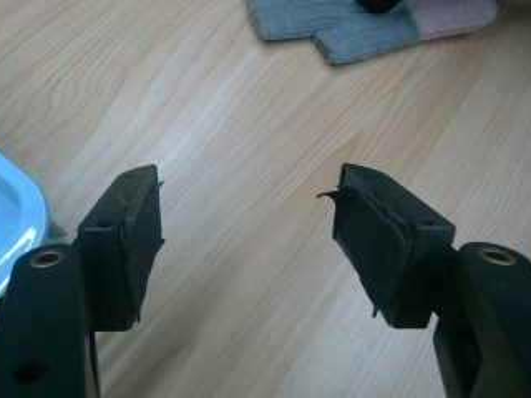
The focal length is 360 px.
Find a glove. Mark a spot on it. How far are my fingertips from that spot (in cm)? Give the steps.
Where the fingertips would meet: at (256, 205), depth ~ 11.2 cm
Glove: at (345, 25), depth ~ 23.7 cm
Forward = object depth - fingertip depth = 23.7 - 11.2 = 12.5 cm
Right of the fingertips ~ 7.1 cm
Down from the fingertips ~ -11.7 cm
Distance = sqrt(forward**2 + right**2 + down**2) = sqrt(12.5**2 + 7.1**2 + (-11.7)**2) = 18.5 cm
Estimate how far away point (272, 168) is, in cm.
20.3
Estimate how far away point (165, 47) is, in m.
0.238
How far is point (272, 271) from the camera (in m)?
0.181
